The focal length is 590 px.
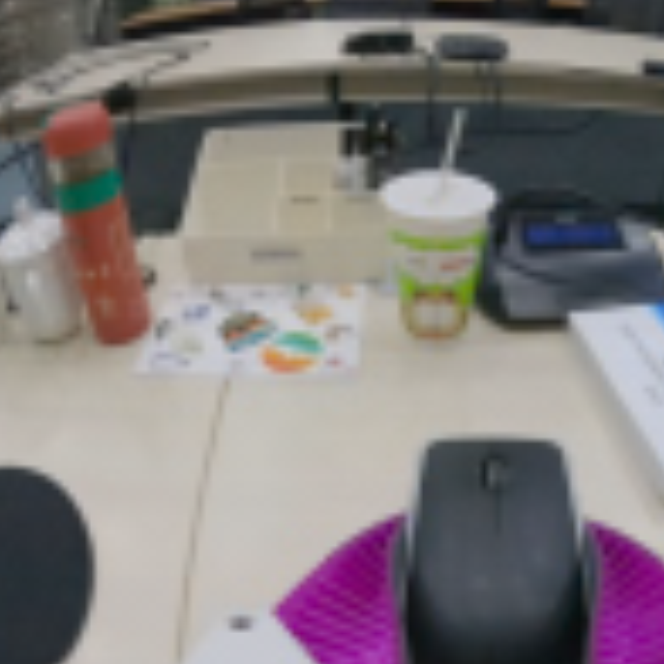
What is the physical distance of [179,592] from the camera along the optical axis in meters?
0.350

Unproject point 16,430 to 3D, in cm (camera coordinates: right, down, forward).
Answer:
(-29.8, 8.9, 47.9)

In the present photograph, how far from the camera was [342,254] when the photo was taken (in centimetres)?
60.2

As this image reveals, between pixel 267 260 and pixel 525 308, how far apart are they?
266 mm

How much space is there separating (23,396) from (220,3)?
11.477 ft

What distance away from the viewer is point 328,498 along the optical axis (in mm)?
404

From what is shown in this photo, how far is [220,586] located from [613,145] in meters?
2.143

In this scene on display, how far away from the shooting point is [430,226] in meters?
0.446

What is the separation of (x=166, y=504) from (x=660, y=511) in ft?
1.153

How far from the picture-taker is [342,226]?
0.603 m

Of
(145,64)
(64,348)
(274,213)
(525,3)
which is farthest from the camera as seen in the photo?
(525,3)

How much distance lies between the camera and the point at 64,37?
4510 mm

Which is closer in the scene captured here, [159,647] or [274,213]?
[159,647]

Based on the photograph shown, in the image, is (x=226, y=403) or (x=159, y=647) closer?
(x=159, y=647)

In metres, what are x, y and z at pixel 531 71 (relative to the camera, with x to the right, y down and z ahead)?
(0.521, -0.726, 1.461)

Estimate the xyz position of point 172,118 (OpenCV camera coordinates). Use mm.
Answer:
(-518, -628, 1692)

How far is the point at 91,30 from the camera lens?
4.536 metres

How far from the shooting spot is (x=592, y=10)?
253.4 cm

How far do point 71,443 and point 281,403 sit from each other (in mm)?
190

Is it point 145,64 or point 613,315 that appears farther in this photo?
point 145,64

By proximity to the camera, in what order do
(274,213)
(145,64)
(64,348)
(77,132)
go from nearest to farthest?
(77,132), (64,348), (274,213), (145,64)

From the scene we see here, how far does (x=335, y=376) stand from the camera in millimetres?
505

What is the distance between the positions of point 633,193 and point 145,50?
6.666 ft
